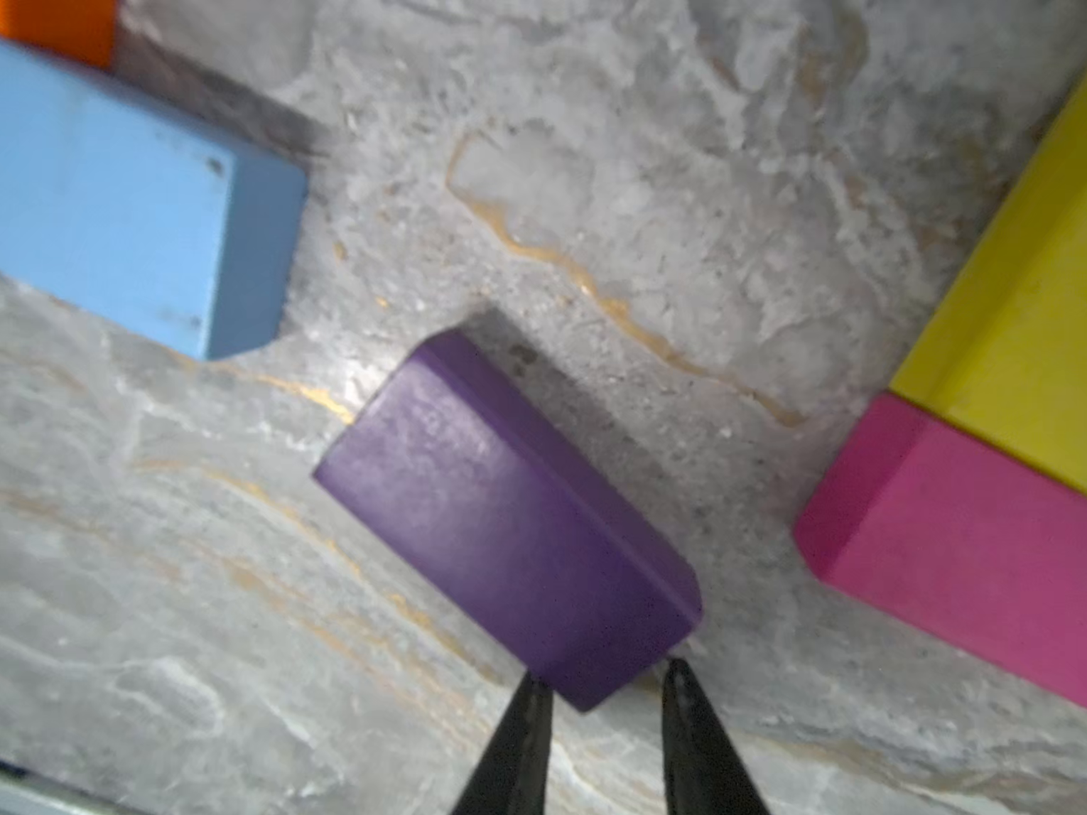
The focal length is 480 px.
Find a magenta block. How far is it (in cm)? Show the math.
Pixel: (933, 528)
Edges: (979, 656), (1068, 488)
Apparent span = √((1068 - 979)² + (656 - 488)²) = 190 px
True span ≈ 2.8 cm
Distance from the camera = focal length · true span / apparent span = 480 · 2.8 / 190 = 7.1 cm
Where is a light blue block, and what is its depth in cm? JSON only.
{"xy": [114, 202], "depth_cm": 6.4}
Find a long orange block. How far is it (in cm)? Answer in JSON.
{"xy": [67, 37], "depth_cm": 6.6}
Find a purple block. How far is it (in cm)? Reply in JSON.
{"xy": [450, 466], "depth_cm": 7.1}
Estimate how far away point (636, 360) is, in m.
0.081
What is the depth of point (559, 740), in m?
0.106
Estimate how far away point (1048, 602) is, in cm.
7.3
